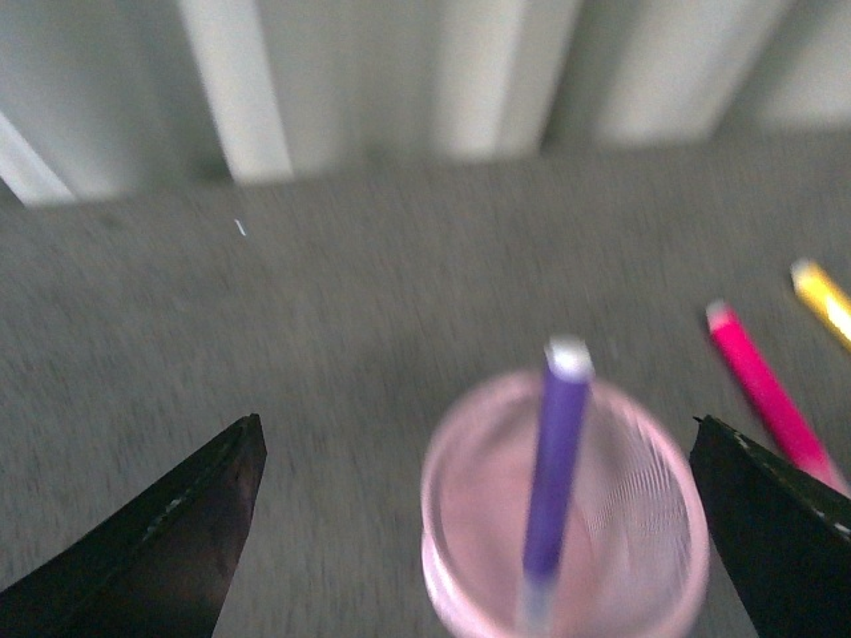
Operator: Starting at the purple pen located at 568,372 in the picture, which horizontal direction leads away from the pink pen located at 785,422, left or right?
Robot: left
Operator: Switching sharp focus from the pink cup located at 654,570 to the pink pen located at 785,422, should the focus distance move nearer or farther?
Robot: farther
Operator: If the pink pen located at 785,422 were nudged slightly to the left in the image, would the gap between it and the purple pen located at 568,372 in the photo shrink?
Robot: yes
Operator: After spinning the image half a turn, is the pink cup located at 654,570 on the left-hand side?
Robot: yes
Operator: Using a camera frame where z increases straight out from the lens, is the z value of the pink pen located at 785,422 larger than that of the pink cup located at 654,570?
Robot: yes
